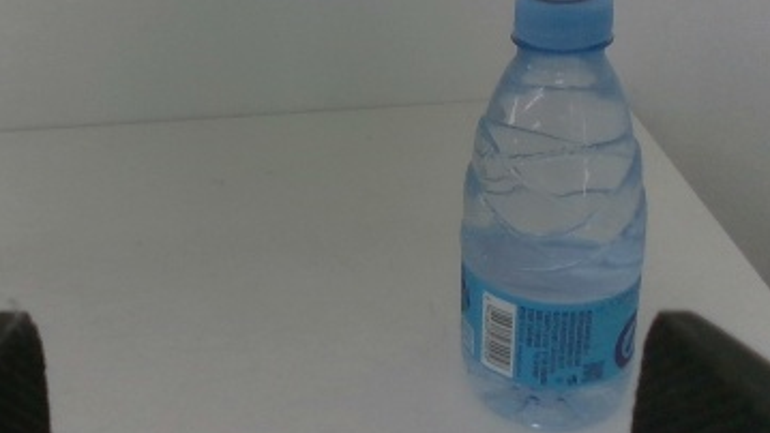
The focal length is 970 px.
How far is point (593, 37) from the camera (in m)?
0.315
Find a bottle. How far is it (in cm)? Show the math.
Pixel: (554, 219)
Edge pixels: (464, 206), (644, 206)
Span in the image = 644 - 464 = 180 px
Actual span ~ 6.2 cm
Depth = focal length * actual span / span in the image = 970 * 6.2 / 180 = 33.4 cm
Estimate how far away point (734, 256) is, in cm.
47.0
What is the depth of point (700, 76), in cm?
65.8
